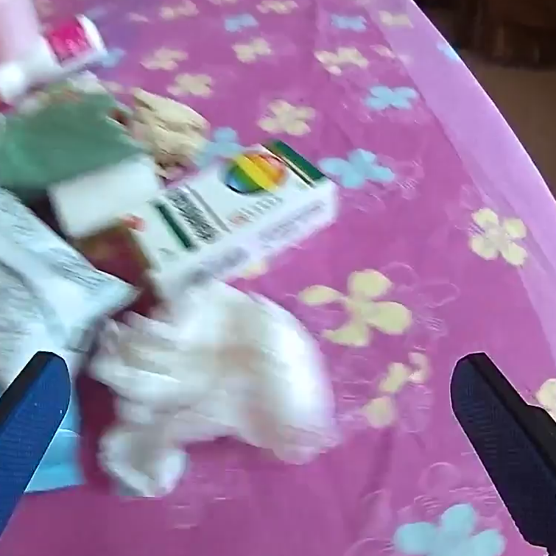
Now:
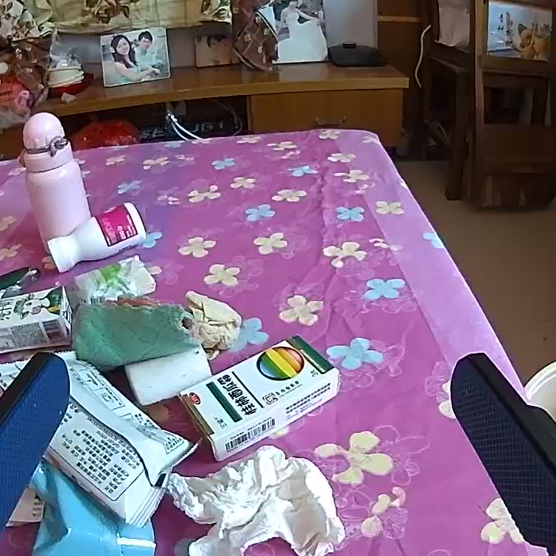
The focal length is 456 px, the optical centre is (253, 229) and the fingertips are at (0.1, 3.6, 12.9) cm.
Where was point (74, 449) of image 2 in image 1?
out of view
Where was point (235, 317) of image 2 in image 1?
[199, 121]
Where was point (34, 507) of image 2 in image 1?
out of view
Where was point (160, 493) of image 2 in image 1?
[79, 358]
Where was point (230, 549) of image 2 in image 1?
[161, 440]
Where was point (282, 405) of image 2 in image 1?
[255, 229]
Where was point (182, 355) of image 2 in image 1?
[119, 164]
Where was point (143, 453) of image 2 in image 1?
[53, 300]
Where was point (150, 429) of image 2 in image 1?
[71, 268]
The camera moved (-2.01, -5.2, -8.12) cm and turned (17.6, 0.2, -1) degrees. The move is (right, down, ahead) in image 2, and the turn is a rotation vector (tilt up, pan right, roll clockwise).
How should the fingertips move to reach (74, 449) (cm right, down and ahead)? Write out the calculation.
Match in image 1: out of view, so can't triangulate
Depth ≈ 23.2 cm
Right of the camera ≈ -10.6 cm
Down from the camera ≈ 13.0 cm
From the fingertips = (right, down, depth) - fingertips = (-10.6, 13.0, 23.2) - (0.1, 3.6, 12.9) = (-10.7, 9.4, 10.3) cm
Between the fingers? no
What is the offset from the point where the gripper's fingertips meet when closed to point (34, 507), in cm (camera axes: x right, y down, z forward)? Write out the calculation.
Match in image 1: out of view, so can't triangulate
Depth ≈ 21.6 cm
Right of the camera ≈ -13.4 cm
Down from the camera ≈ 17.0 cm
From the fingertips = (right, down, depth) - fingertips = (-13.4, 17.0, 21.6) - (0.1, 3.6, 12.9) = (-13.5, 13.4, 8.7) cm
Between the fingers? no
